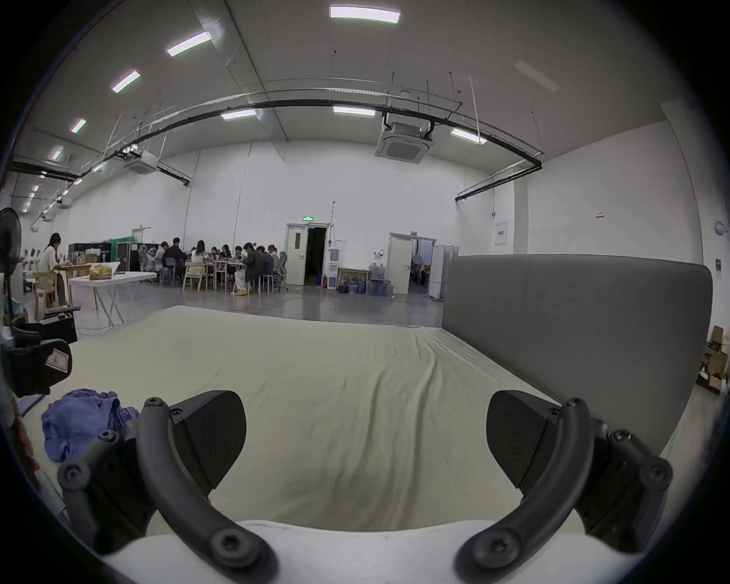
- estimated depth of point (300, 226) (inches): 274.6
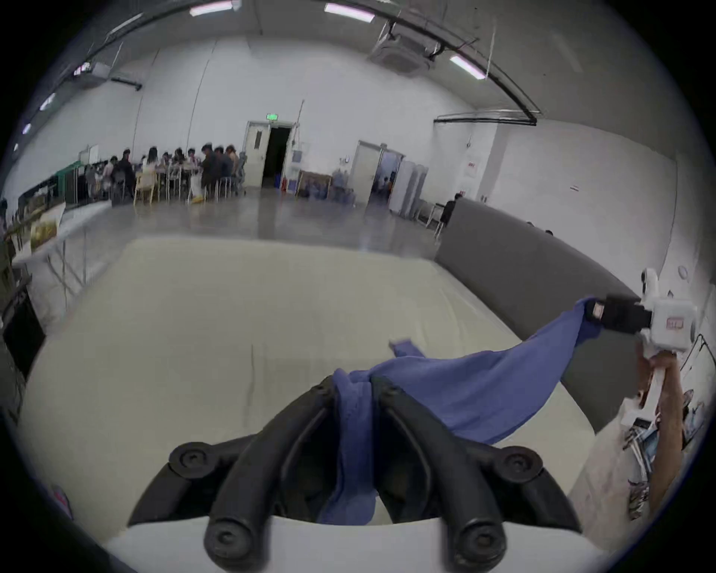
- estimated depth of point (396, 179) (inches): 261.7
